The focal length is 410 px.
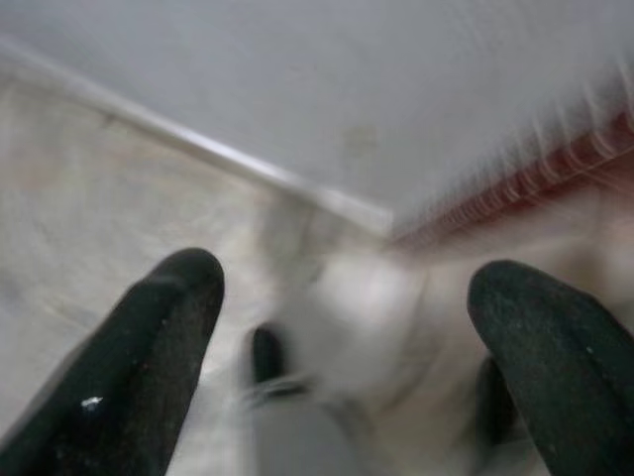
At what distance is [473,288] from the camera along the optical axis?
10.3 centimetres

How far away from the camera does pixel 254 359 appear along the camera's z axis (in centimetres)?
62.9

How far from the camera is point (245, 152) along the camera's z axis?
58.7 centimetres

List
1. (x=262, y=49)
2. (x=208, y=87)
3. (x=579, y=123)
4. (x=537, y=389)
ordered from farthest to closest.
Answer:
(x=208, y=87) → (x=262, y=49) → (x=579, y=123) → (x=537, y=389)

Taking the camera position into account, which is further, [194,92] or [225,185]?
[225,185]

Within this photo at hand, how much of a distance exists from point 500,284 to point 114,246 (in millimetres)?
693

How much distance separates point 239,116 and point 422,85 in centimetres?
25.5

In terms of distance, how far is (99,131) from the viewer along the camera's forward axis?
2.271 ft

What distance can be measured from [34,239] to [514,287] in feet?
2.546

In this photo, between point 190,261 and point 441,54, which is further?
point 441,54

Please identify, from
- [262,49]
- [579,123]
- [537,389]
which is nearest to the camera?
[537,389]

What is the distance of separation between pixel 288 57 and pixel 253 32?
0.092 ft

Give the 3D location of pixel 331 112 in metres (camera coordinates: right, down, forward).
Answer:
(0.009, -0.106, 0.340)

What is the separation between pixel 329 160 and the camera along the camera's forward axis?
459 mm

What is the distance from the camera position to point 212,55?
32.5 centimetres

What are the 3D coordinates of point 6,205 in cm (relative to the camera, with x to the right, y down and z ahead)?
(-52.6, -5.6, 67.2)

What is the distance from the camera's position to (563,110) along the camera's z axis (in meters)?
0.205

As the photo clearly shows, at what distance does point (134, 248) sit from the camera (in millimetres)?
668

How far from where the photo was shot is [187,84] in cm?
41.5

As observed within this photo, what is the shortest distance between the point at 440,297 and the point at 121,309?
2.194 feet

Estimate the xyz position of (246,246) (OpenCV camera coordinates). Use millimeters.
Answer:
(-125, 13, 675)

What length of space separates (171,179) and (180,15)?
43.0 centimetres

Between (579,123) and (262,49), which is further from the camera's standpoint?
(262,49)
